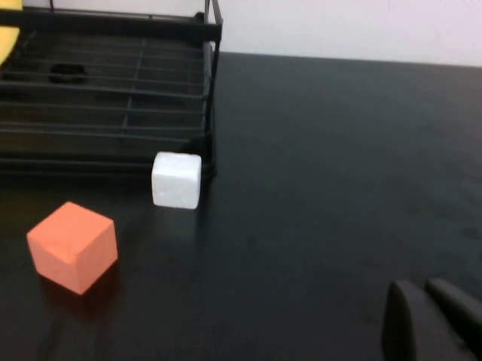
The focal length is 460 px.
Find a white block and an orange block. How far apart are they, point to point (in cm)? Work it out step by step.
White block: pixel (176, 172), depth ≈ 34.0 cm
Orange block: pixel (72, 246), depth ≈ 27.3 cm
Offset in the image plane ≈ 7.0 cm
Depth offset = 34.0 − 27.3 = 6.7 cm
Straight-line distance = √(offset in the image plane² + depth offset²) = √(7.0² + 6.7²) = 9.7 cm
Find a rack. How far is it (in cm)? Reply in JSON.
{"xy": [83, 108], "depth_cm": 43.4}
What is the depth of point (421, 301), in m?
0.101
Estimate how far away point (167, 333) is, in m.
0.274
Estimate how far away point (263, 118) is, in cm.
47.6
